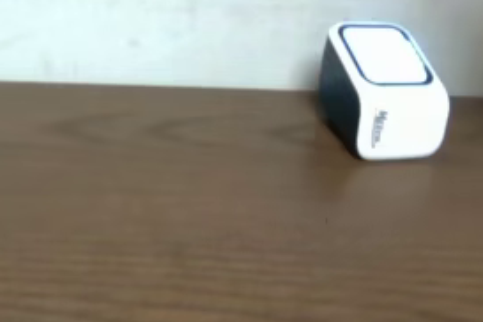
(1) Hey, how wide's the small white box seen at x=384, y=91, in centimeters? Number only.
Solution: 12.5
(2) What depth does the camera see the small white box seen at x=384, y=91 at, in centimeters? Number only.
Solution: 48.8
